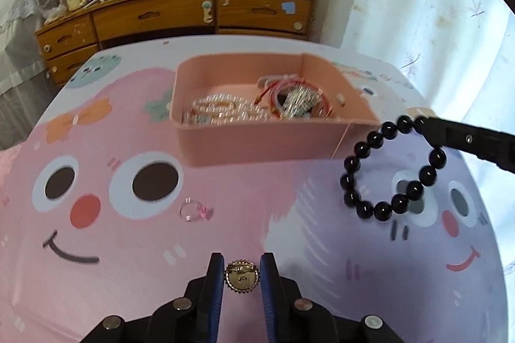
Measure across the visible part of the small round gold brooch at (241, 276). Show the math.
Physical size: about 2.0 cm
Opposite edges: (240, 293), (243, 259)
Apparent size = sqrt((243 - 240)^2 + (293 - 259)^2) = 34 px
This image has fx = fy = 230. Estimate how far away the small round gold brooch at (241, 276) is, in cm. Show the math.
Distance = focal length * physical size / apparent size = 230 * 2.0 / 34 = 13.5 cm
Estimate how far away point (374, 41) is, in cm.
37.9
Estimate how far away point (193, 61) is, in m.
0.215
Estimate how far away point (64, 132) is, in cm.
22.1
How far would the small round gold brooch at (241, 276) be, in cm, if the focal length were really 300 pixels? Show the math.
Distance = focal length * physical size / apparent size = 300 * 2.0 / 34 = 17.6 cm
